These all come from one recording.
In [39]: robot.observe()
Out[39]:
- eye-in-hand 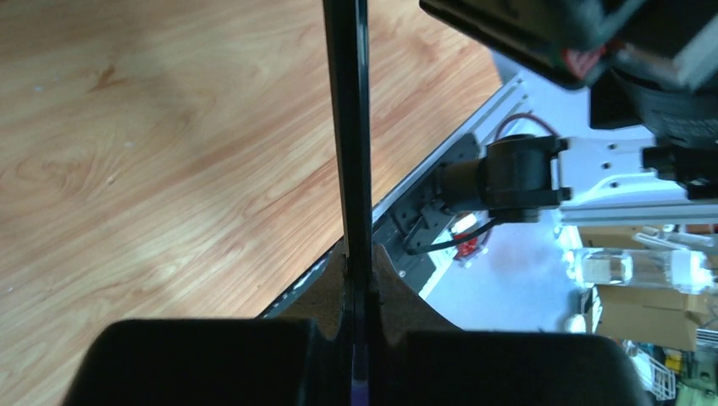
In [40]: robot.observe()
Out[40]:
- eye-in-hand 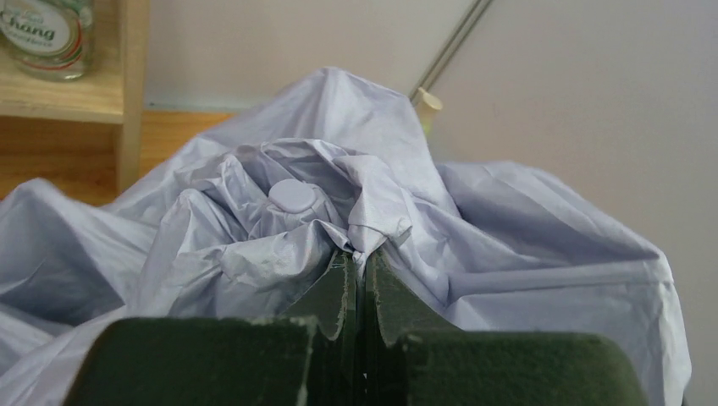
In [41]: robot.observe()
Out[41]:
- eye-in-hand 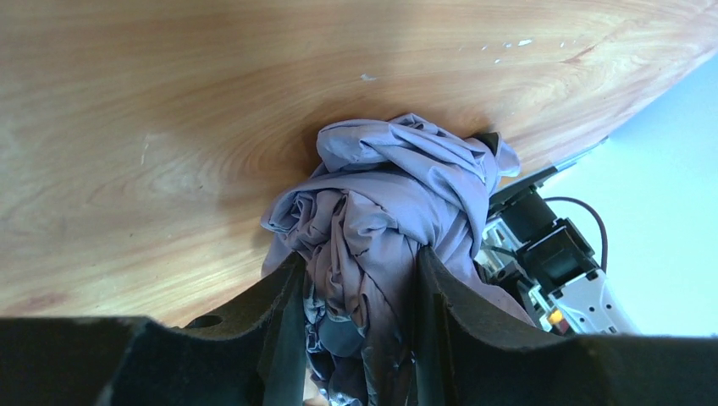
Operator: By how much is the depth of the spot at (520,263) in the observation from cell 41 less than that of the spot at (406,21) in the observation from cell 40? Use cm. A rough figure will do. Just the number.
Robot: 28
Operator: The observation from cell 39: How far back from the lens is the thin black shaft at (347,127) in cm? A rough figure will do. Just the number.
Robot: 7
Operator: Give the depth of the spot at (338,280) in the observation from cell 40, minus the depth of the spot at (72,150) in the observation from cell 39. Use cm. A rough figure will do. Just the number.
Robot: -13
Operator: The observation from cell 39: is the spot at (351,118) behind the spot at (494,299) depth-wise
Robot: no
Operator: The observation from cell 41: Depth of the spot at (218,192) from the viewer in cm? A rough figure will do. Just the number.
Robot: 12
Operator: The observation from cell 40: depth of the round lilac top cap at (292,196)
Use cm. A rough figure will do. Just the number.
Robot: 15
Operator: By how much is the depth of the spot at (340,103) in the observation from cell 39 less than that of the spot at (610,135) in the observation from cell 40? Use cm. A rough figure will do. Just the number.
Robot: 60
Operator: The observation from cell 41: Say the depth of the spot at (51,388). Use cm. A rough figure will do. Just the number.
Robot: 3
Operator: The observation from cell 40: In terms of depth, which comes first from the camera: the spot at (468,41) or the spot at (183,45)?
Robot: spot at (183,45)
